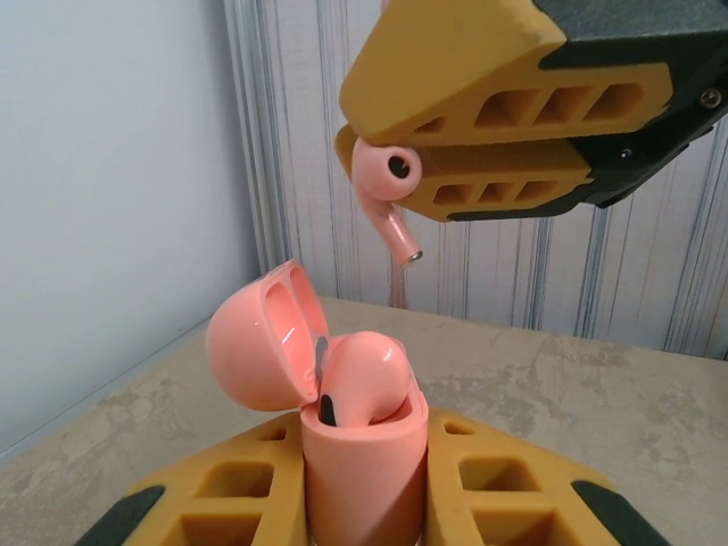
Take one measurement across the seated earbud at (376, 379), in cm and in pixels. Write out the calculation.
Actual size ≈ 1.5 cm
Endpoints: (322, 379), (411, 379)
Size in the image = 411 − 322 = 89 px
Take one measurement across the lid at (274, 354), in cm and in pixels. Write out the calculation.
Actual size ≈ 2.1 cm
Endpoints: (242, 288), (300, 405)
Size in the image = √((300 − 242)² + (405 − 288)²) = 131 px
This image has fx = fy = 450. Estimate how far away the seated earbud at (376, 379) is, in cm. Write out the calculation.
Depth = focal length × actual size ÷ size in the image = 450 × 1.5 ÷ 89 = 7.6 cm
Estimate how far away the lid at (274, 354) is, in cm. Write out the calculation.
Depth = focal length × actual size ÷ size in the image = 450 × 2.1 ÷ 131 = 7.2 cm
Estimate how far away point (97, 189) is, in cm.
59.0
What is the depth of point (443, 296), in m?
0.742
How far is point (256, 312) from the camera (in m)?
0.069
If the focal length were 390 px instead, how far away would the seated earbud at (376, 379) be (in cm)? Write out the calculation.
Depth = focal length × actual size ÷ size in the image = 390 × 1.5 ÷ 89 = 6.6 cm
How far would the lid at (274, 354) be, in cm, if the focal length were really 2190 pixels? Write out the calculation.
Depth = focal length × actual size ÷ size in the image = 2190 × 2.1 ÷ 131 = 35.1 cm
